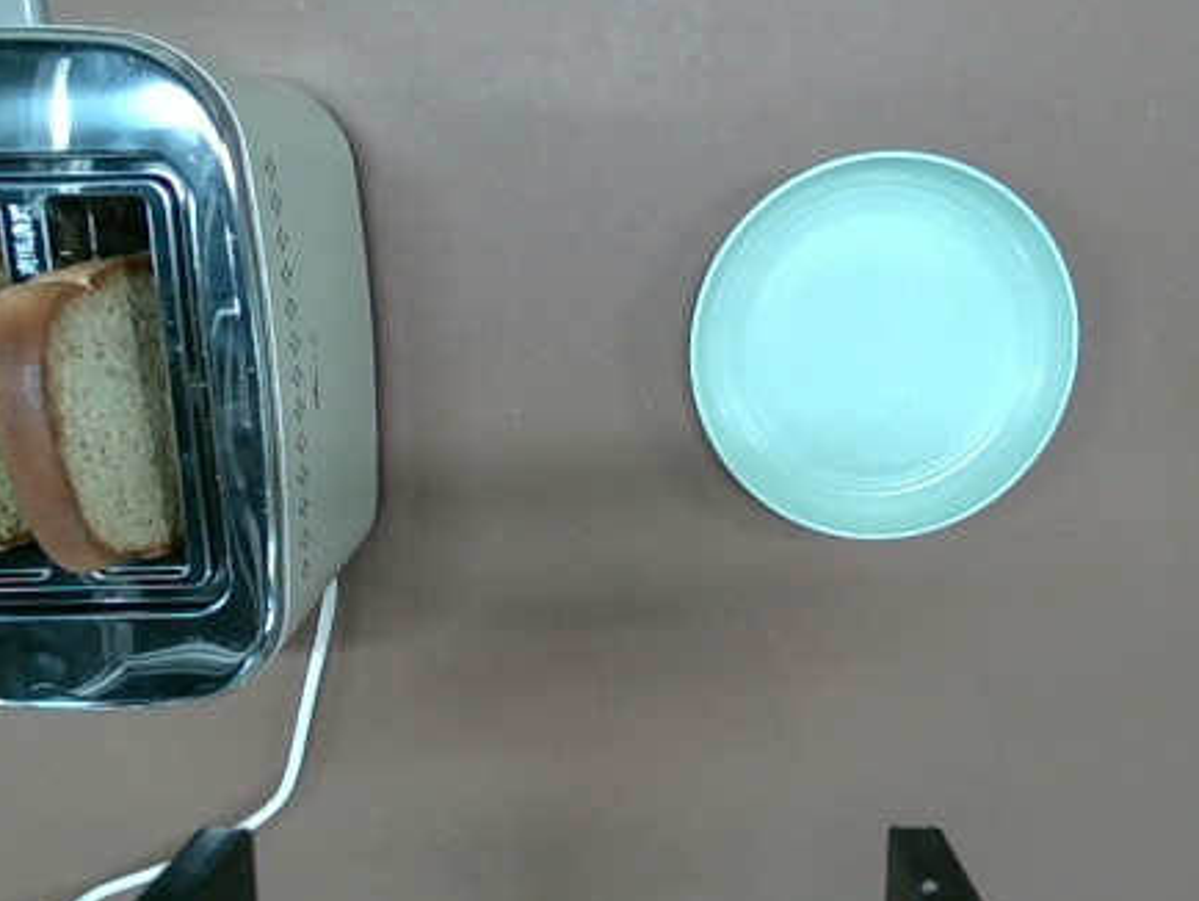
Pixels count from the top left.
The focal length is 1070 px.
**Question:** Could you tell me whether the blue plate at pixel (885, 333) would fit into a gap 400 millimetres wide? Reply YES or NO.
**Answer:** YES.

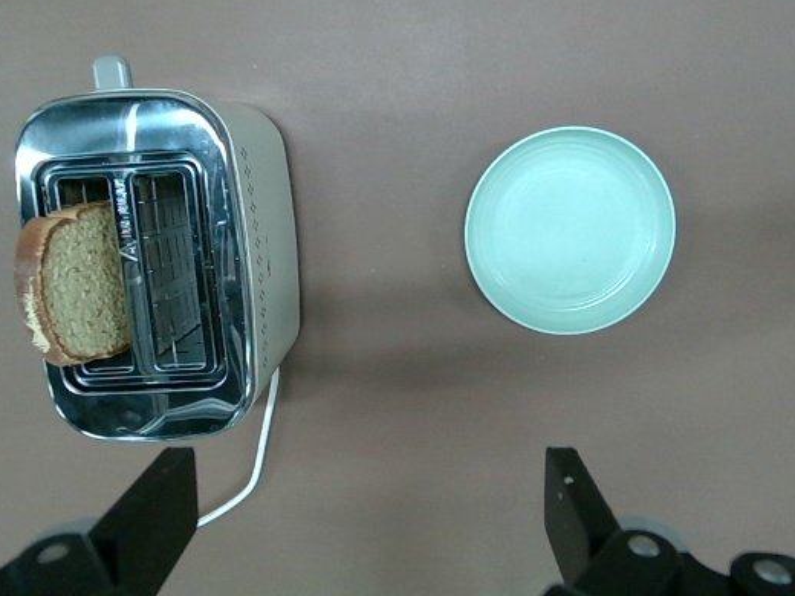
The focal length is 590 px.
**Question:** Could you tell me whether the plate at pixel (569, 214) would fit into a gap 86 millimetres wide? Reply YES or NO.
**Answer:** NO.

